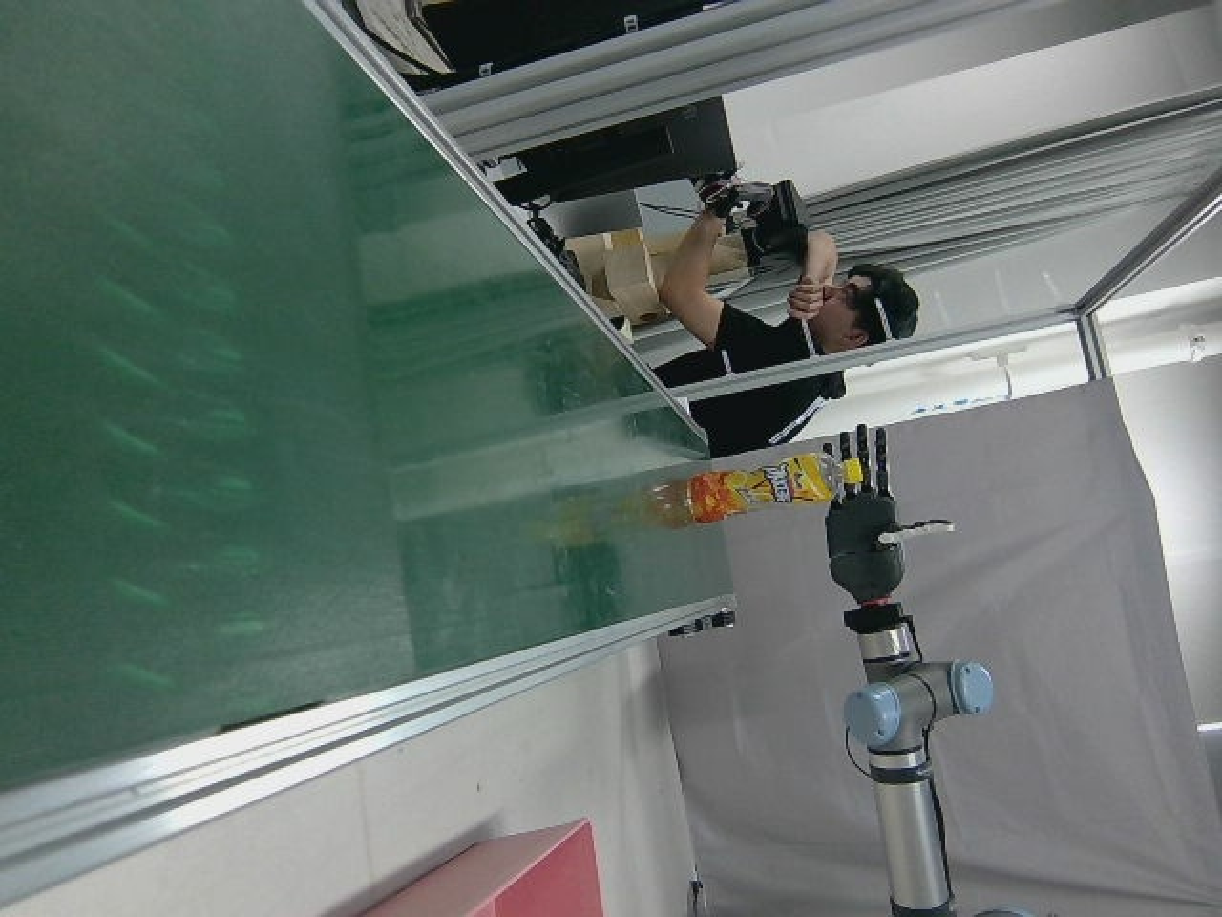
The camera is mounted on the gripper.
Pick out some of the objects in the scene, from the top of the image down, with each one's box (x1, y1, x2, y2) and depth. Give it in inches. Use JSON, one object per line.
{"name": "gray curtain", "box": [661, 384, 1222, 917], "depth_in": 60.2}
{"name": "red box", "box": [367, 820, 603, 917], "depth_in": 30.6}

